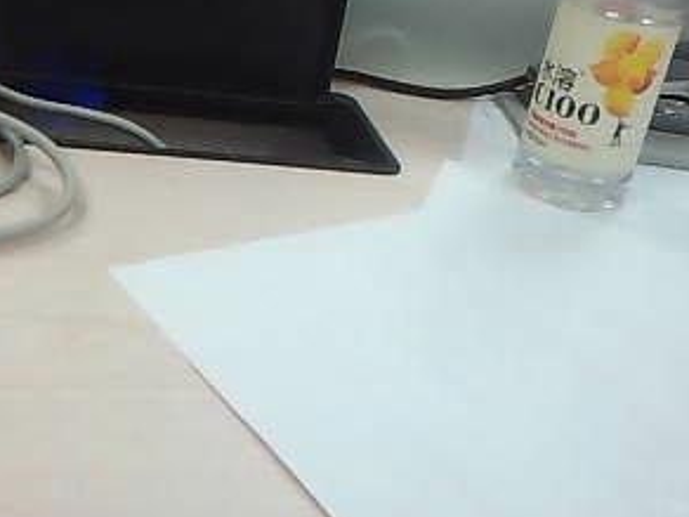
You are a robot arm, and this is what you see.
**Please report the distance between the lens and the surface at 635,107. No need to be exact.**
587 millimetres.

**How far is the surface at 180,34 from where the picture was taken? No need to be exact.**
632 millimetres.

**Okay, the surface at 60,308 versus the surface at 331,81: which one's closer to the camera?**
The surface at 60,308.

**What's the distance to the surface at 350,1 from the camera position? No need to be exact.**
704 millimetres.

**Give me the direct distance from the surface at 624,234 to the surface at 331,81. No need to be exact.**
222 millimetres.

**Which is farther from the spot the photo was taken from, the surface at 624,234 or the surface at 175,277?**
The surface at 624,234.

